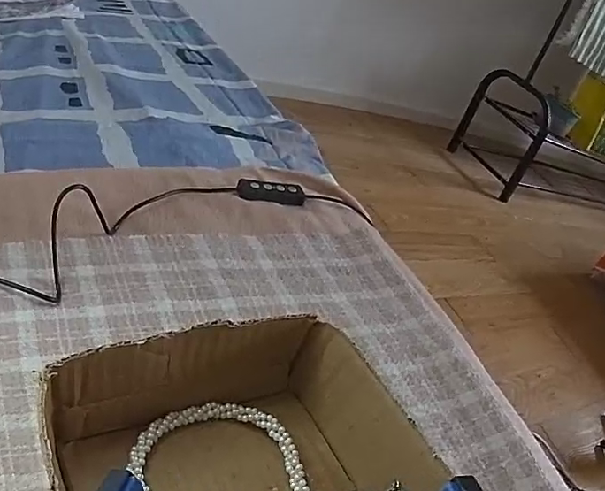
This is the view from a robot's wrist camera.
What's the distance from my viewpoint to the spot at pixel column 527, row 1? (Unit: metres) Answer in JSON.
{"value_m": 1.839}

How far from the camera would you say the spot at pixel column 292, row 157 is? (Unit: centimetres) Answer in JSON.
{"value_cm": 65.5}

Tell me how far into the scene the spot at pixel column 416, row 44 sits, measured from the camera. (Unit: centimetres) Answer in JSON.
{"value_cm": 181.9}

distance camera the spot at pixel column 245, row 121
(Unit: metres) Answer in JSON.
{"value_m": 0.717}

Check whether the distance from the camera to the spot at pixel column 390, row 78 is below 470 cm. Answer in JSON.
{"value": true}

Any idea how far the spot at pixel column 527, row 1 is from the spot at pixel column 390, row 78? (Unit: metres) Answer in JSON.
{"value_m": 0.660}

